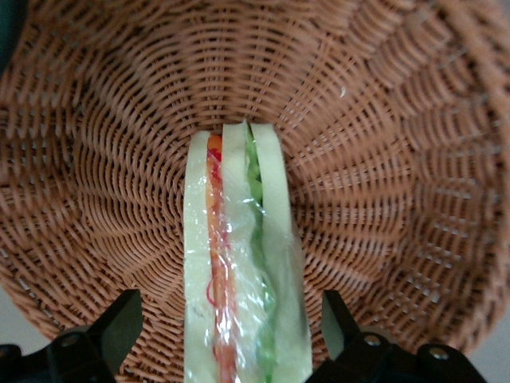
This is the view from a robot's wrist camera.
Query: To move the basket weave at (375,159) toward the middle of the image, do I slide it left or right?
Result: left
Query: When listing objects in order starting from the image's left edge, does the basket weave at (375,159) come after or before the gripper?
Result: after
